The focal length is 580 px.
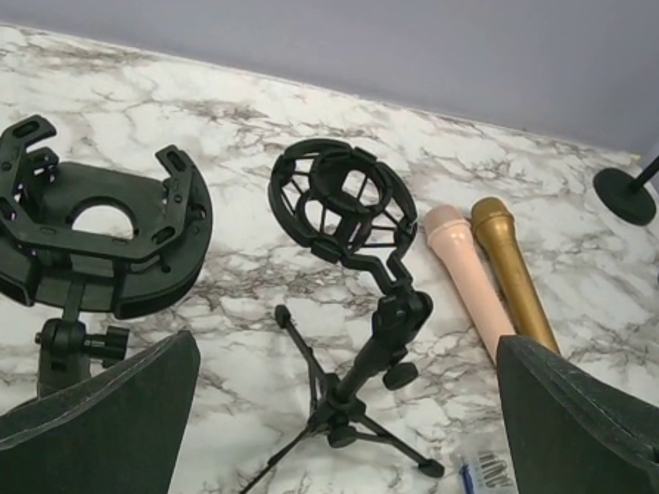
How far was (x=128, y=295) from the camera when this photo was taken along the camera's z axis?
0.261m

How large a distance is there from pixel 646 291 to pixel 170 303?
68.5cm

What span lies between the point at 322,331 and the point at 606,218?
521mm

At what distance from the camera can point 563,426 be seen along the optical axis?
0.096 m

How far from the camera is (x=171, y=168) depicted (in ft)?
0.908

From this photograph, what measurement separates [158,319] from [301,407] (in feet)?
0.447

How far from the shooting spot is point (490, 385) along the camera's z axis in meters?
0.548

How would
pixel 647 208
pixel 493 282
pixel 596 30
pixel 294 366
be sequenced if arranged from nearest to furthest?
1. pixel 294 366
2. pixel 493 282
3. pixel 596 30
4. pixel 647 208

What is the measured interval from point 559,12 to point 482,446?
1.863 feet

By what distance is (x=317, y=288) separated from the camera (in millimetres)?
554

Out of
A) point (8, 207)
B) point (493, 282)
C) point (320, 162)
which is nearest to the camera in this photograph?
point (8, 207)

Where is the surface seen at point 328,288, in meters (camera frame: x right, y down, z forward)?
(-0.001, 0.040, 0.558)

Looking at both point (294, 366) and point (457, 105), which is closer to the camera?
point (294, 366)

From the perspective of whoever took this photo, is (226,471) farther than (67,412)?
Yes

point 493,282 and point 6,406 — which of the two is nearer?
point 6,406

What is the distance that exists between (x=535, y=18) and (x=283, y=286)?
0.501 meters

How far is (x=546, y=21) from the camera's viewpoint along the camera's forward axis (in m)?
0.753

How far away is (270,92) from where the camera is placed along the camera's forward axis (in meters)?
0.719

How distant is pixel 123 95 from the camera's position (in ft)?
2.054

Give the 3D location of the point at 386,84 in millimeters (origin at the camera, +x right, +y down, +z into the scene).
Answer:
(79, -219, 792)

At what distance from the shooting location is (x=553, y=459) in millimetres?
101

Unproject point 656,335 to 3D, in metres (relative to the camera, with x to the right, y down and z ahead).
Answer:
(0.413, 0.111, 0.691)

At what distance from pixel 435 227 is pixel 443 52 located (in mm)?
277
